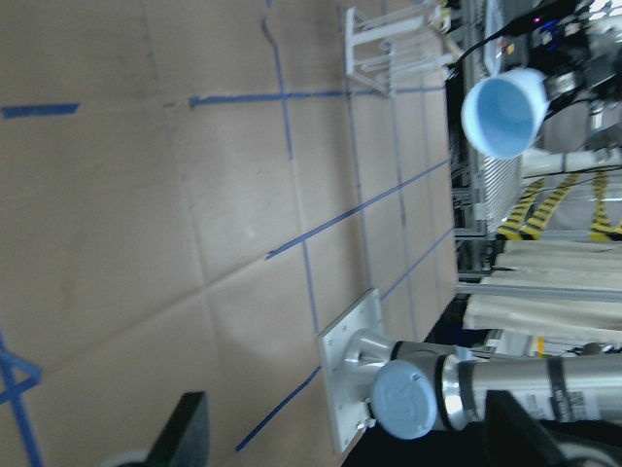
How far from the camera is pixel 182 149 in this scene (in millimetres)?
561

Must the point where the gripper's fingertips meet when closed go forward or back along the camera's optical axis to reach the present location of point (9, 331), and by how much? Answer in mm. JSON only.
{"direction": "forward", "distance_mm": 236}

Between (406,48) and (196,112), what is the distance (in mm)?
775

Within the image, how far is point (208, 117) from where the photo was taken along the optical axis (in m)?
0.598

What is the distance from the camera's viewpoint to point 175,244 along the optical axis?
55.4 cm

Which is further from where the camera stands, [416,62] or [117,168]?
[416,62]

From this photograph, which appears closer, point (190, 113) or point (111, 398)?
point (111, 398)

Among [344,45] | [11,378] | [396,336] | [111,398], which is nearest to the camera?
[11,378]

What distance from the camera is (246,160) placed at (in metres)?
0.665

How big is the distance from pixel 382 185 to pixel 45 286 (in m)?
0.804

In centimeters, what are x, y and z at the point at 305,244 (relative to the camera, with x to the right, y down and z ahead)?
(-1.7, 2.1, 80.4)

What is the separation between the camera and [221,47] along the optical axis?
2.020 ft

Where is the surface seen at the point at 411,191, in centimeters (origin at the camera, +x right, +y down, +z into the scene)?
(27.1, -11.7, 126.2)

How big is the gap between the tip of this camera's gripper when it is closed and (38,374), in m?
0.379

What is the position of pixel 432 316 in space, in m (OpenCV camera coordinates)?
(0.378, 0.269, 1.444)

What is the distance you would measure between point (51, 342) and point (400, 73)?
3.159 feet

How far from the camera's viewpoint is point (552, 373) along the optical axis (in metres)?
0.633

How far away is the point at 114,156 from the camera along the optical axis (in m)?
0.481

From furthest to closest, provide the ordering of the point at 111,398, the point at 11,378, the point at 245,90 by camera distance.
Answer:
1. the point at 245,90
2. the point at 111,398
3. the point at 11,378

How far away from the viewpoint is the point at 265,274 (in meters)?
0.708

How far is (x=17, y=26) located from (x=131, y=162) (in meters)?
0.160

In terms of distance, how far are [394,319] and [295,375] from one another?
0.451m

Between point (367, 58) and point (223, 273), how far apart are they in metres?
0.635

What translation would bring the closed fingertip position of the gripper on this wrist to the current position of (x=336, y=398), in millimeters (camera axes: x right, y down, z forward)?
(30, 267, 722)

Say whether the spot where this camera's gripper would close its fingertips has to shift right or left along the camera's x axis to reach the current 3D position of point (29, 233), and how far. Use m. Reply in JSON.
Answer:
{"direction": "left", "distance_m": 0.273}

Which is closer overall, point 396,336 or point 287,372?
point 287,372

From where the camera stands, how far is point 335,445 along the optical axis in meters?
0.898
